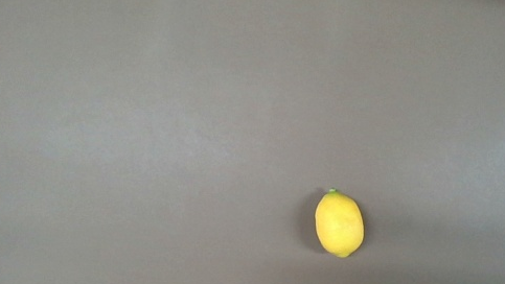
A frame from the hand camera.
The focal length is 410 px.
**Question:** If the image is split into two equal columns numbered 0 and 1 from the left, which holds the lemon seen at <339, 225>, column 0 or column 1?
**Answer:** Column 1.

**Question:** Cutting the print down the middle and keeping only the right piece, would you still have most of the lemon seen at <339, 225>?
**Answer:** Yes.

